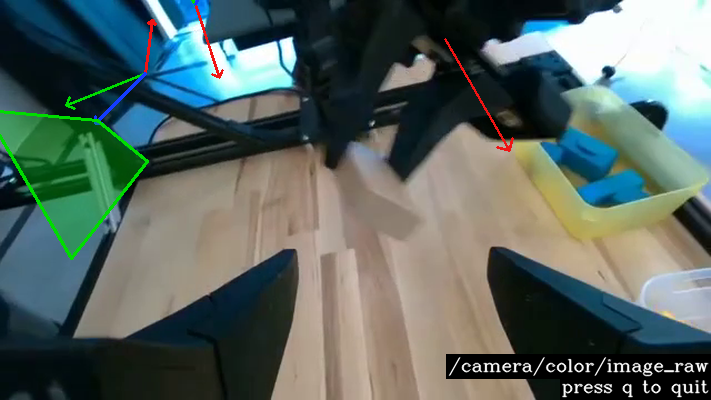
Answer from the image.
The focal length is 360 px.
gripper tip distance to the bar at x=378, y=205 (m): 0.077
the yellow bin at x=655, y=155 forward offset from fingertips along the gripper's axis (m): 0.306
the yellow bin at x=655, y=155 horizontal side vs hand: right
